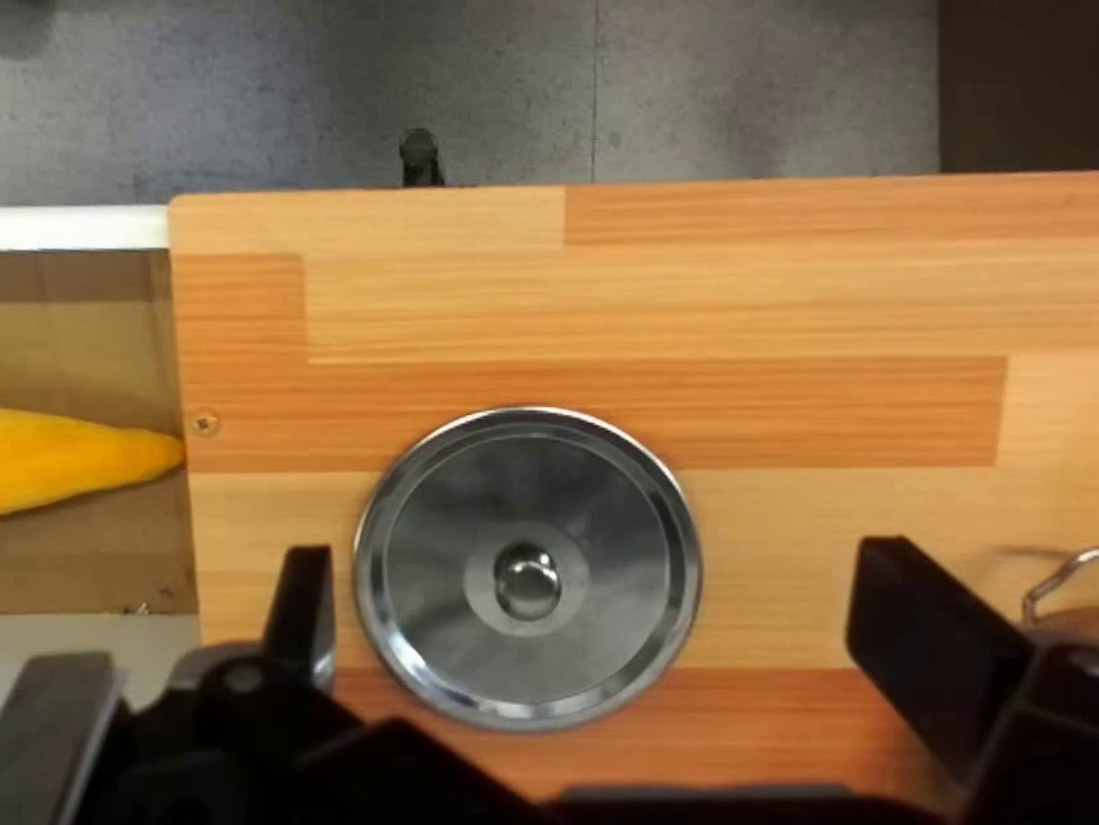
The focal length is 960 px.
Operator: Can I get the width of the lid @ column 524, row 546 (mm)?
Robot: 101 millimeters
